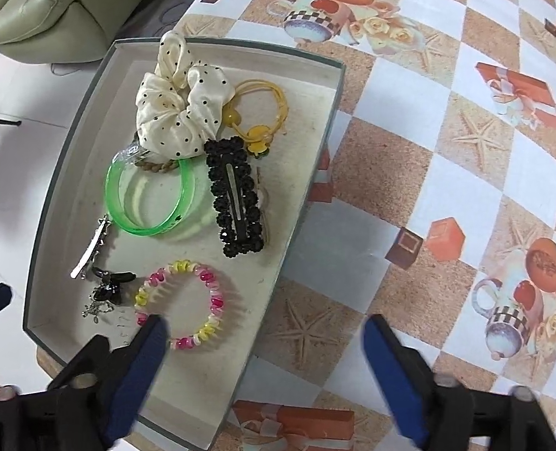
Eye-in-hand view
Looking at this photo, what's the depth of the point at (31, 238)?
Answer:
Roughly 92.0 cm from the viewpoint.
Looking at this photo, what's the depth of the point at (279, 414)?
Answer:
Roughly 19.6 cm from the viewpoint.
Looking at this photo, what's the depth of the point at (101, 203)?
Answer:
Roughly 23.0 cm from the viewpoint.
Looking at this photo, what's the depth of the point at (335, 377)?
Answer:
Roughly 19.3 cm from the viewpoint.
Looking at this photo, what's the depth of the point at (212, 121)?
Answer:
Roughly 19.5 cm from the viewpoint.
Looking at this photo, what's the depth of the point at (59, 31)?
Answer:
Roughly 58.2 cm from the viewpoint.
